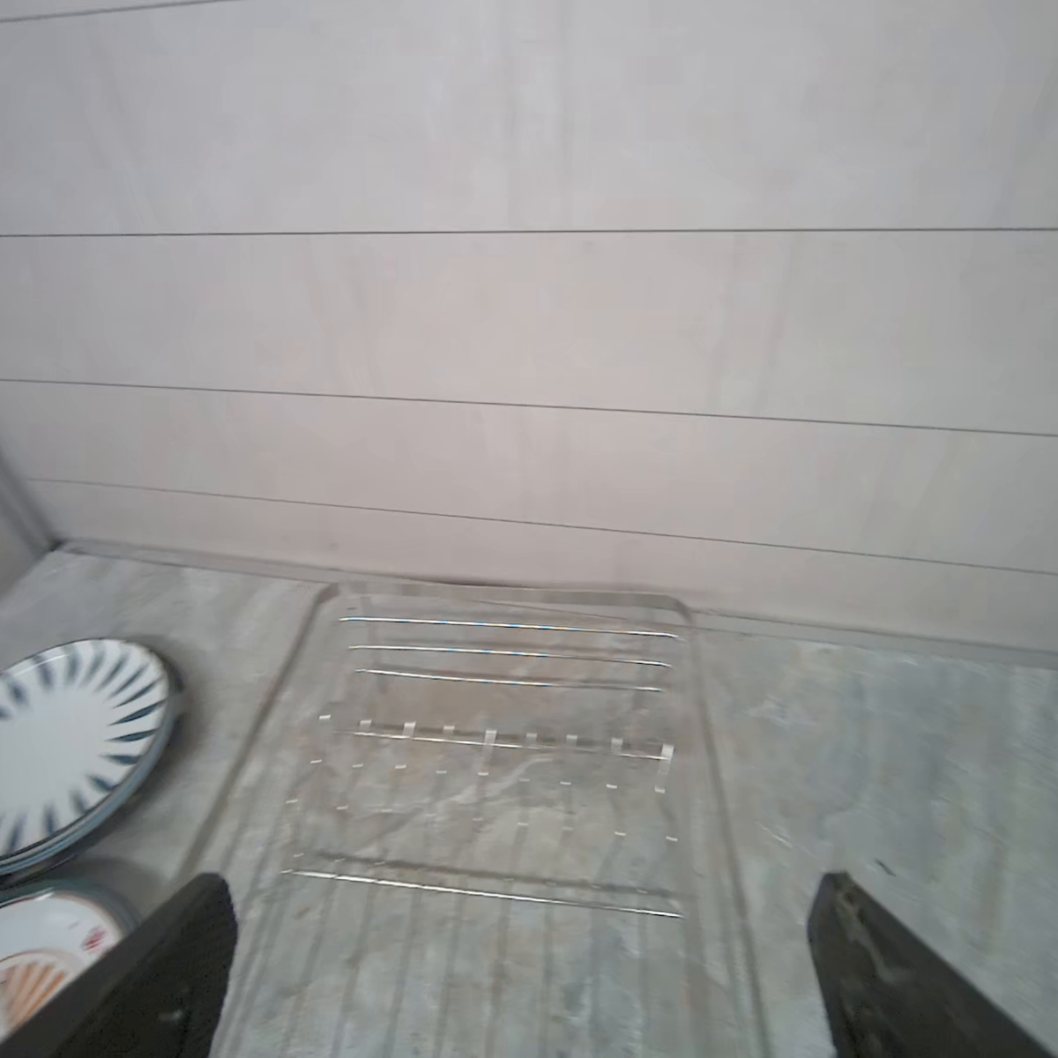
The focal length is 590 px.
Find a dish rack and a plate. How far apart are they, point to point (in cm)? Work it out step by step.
Dish rack: at (468, 846), depth ≈ 44.8 cm
Plate: at (45, 747), depth ≈ 50.5 cm
Gap in the image plane ≈ 36.7 cm
Depth gap = 50.5 − 44.8 = 5.7 cm
Total distance = √(gap in the image plane² + depth gap²) = √(36.7² + 5.7²) = 37.1 cm
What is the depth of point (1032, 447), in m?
0.46
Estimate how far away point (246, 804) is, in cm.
48.5
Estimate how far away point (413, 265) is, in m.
0.47
